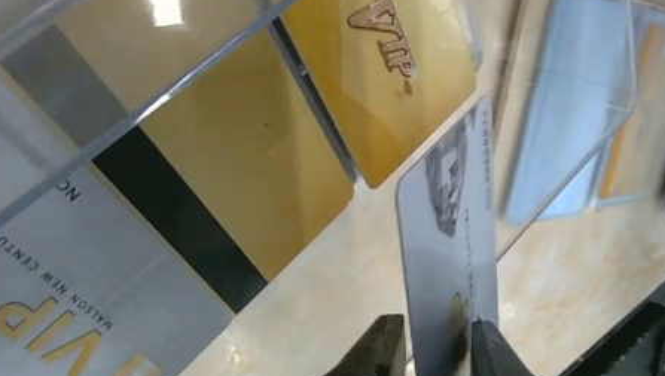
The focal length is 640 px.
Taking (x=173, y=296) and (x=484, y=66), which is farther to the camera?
(x=484, y=66)

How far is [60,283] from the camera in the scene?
15.1 cm

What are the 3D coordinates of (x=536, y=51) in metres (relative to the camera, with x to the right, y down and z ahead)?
(0.078, -0.052, 0.241)

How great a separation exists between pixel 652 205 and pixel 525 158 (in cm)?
17.1

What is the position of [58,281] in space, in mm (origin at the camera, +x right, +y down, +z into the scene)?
(-59, 21, 150)

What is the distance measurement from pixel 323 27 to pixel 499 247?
0.479 ft

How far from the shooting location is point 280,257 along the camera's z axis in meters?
0.189

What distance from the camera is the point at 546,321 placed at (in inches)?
13.22

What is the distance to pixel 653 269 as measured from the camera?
414 millimetres

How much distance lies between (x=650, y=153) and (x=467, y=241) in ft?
0.833

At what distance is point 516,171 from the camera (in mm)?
256

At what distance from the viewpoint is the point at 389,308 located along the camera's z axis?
244 millimetres

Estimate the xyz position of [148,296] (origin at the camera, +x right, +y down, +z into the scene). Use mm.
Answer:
(-45, 27, 165)

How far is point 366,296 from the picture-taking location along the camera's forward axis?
0.235 metres

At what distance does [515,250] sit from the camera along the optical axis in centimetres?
29.0

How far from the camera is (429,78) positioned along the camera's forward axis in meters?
0.203

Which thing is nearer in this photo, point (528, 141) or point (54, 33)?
point (54, 33)

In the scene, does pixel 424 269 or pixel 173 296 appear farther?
pixel 173 296

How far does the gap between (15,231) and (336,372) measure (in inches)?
3.05

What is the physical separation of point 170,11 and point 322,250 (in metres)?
0.088

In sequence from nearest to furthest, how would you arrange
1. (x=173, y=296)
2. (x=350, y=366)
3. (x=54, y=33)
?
(x=350, y=366) → (x=54, y=33) → (x=173, y=296)

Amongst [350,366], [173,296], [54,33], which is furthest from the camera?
[173,296]

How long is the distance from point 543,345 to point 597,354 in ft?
0.378
